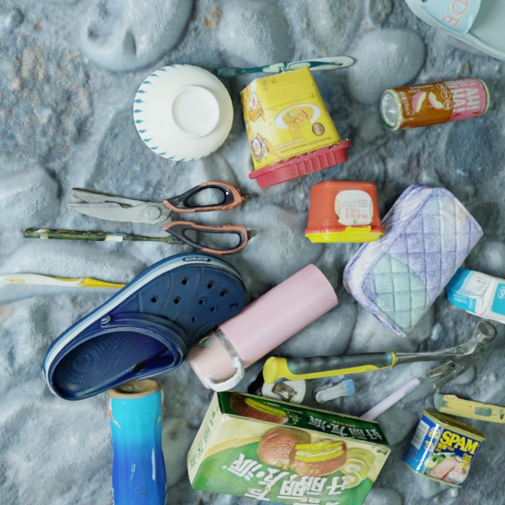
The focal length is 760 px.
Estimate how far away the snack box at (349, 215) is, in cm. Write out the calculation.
Opposite edges: (304, 231), (384, 231)
Physical size across the line of sight ≈ 10.4 cm
Size in pixels = 384 − 304 = 80 px
Depth = focal length × physical size / size in pixels = 760 × 10.4 / 80 = 98.8 cm
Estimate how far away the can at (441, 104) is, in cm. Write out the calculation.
Opposite edges: (379, 111), (489, 95)
Physical size across the line of sight ≈ 15.2 cm
Size in pixels = √((489 − 379)² + (111 − 95)²) = 111 px
Depth = focal length × physical size / size in pixels = 760 × 15.2 / 111 = 104.1 cm
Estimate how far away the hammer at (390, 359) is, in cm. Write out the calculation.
Opposite edges: (262, 375), (494, 337)
Physical size across the line of sight ≈ 31.7 cm
Size in pixels = √((494 − 262)² + (375 − 337)²) = 235 px
Depth = focal length × physical size / size in pixels = 760 × 31.7 / 235 = 102.5 cm
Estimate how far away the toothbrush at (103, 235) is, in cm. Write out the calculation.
Opposite edges: (23, 232), (179, 240)
Physical size across the line of sight ≈ 18.4 cm
Size in pixels = √((179 − 23)² + (240 − 232)²) = 156 px
Depth = focal length × physical size / size in pixels = 760 × 18.4 / 156 = 89.6 cm
